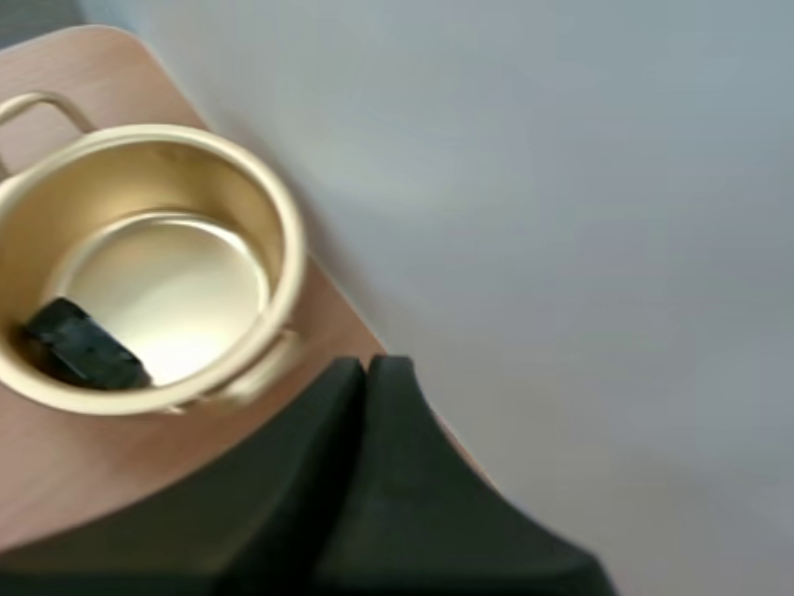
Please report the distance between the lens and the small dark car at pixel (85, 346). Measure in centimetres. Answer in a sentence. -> Looking through the camera, the small dark car at pixel (85, 346) is about 33 centimetres away.
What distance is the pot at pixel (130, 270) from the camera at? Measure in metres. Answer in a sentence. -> The pot at pixel (130, 270) has a depth from the camera of 0.41 metres.
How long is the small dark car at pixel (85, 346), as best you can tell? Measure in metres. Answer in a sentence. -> Lengthwise, the small dark car at pixel (85, 346) comes in at around 0.06 metres.
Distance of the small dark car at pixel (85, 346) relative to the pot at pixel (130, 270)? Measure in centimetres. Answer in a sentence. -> The distance separating the pot at pixel (130, 270) and the small dark car at pixel (85, 346) is roughly 9 centimetres.
